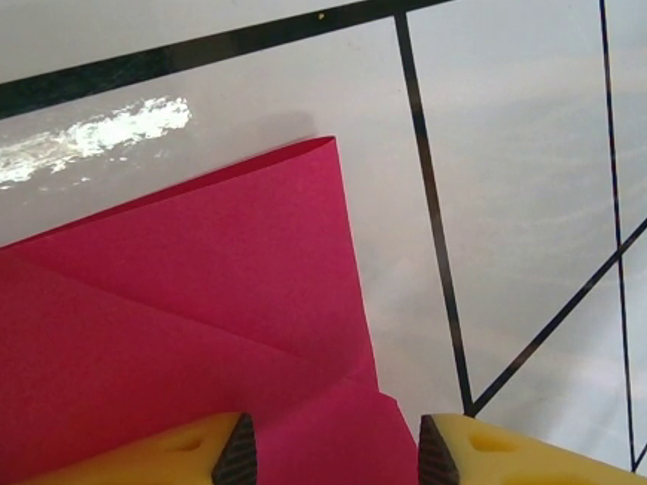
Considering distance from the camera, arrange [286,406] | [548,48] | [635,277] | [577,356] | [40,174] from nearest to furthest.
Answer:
[40,174] → [286,406] → [548,48] → [577,356] → [635,277]

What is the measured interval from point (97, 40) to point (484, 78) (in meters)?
0.093

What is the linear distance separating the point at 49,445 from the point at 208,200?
0.039m

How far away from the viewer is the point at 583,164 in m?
0.182

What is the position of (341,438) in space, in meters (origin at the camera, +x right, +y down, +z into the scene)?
(0.003, 0.038, 0.115)

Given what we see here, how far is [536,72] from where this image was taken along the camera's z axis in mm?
156

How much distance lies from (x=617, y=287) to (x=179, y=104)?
0.604 feet

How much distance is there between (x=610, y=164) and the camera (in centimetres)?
19.6

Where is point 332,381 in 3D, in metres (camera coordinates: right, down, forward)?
(0.002, 0.026, 0.110)

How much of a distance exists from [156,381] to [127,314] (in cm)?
1.1

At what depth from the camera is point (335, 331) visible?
10.9 cm

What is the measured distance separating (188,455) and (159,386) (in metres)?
0.013

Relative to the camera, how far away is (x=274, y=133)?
9.8 cm

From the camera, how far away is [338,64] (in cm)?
10.6

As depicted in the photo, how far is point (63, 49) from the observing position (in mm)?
73

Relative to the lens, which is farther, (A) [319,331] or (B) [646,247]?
(B) [646,247]

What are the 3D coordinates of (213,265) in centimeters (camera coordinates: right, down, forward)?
(-1.7, 0.3, 9.0)

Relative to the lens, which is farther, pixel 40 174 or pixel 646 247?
pixel 646 247

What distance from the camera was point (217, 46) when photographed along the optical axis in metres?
0.089

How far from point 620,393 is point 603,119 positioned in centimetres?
10.7

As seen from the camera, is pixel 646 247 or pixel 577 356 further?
pixel 646 247

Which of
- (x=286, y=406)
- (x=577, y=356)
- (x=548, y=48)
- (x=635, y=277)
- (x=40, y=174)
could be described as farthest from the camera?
(x=635, y=277)

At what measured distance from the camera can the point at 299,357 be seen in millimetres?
103
